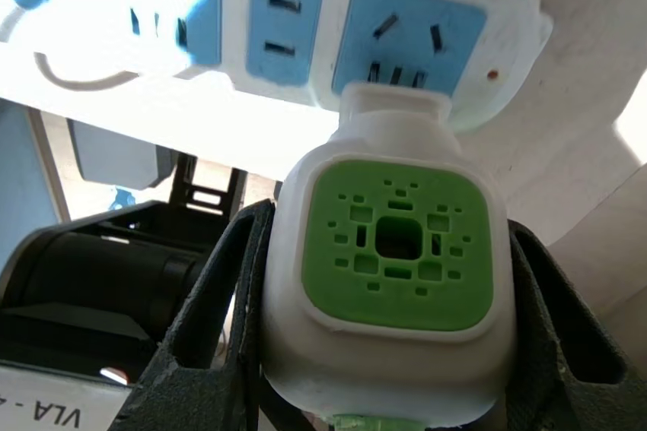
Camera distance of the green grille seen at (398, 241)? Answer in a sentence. The image puts the green grille seen at (398, 241) at a depth of 10.8 cm.
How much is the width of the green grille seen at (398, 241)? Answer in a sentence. For the green grille seen at (398, 241), the width is 4.0 cm.
